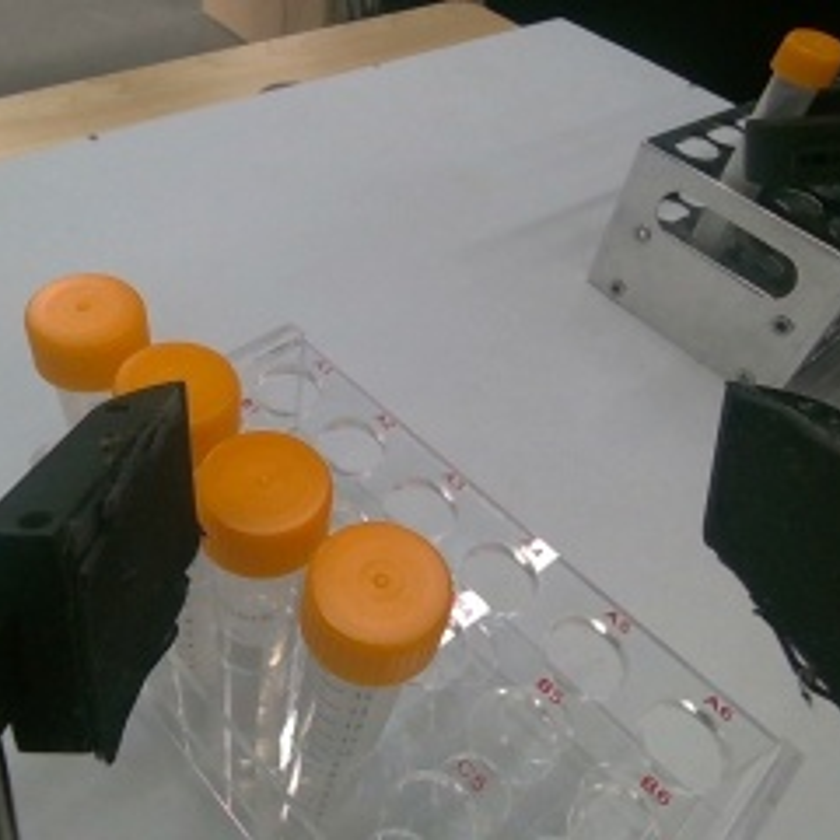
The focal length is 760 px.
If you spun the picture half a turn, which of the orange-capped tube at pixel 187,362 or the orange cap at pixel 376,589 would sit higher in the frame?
the orange cap

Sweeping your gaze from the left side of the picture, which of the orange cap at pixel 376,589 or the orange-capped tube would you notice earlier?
the orange-capped tube

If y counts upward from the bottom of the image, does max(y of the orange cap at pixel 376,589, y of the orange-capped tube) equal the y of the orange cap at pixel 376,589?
no

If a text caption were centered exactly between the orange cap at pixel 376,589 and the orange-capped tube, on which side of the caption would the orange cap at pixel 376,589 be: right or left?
right

